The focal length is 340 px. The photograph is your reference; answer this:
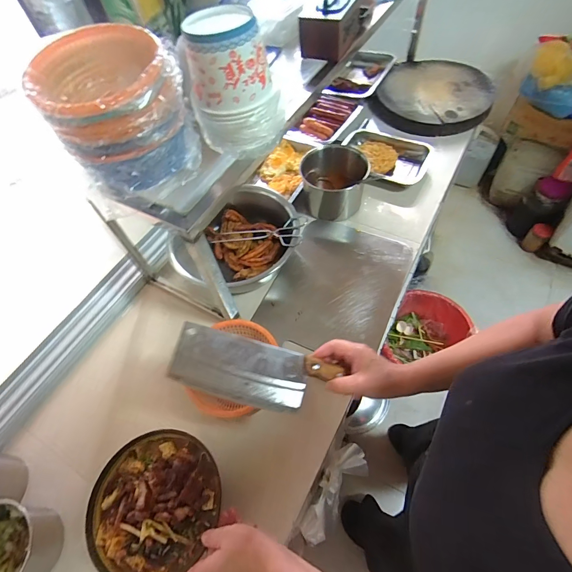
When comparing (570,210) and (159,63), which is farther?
(570,210)

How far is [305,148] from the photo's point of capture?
1.075m

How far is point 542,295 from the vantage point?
175.9 centimetres

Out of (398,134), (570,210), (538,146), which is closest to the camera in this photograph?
(398,134)

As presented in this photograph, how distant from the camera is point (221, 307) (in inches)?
30.08

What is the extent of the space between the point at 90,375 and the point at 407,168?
40.96 inches

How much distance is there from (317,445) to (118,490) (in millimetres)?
348

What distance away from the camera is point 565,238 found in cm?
163.9

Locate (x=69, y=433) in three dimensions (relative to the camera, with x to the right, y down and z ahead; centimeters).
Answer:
(-44.8, 30.5, 70.4)

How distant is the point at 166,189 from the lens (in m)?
0.534

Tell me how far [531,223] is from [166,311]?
195.8 centimetres

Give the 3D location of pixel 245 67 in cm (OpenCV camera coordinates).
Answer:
(-5.8, -31.0, 48.4)

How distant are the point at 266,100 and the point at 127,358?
0.630 metres

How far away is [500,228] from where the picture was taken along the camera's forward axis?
1908 millimetres

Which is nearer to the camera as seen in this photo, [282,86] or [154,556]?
[154,556]

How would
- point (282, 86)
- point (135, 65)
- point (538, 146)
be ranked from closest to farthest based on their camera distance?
point (135, 65)
point (282, 86)
point (538, 146)

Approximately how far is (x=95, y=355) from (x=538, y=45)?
2098 millimetres

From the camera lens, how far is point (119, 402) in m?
0.739

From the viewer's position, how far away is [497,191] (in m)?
2.003

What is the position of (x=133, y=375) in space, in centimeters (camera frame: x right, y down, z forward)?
(-34.7, 20.4, 77.4)

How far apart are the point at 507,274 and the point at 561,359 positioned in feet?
6.019

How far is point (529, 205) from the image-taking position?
1.747 m

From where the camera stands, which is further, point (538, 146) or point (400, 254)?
point (538, 146)
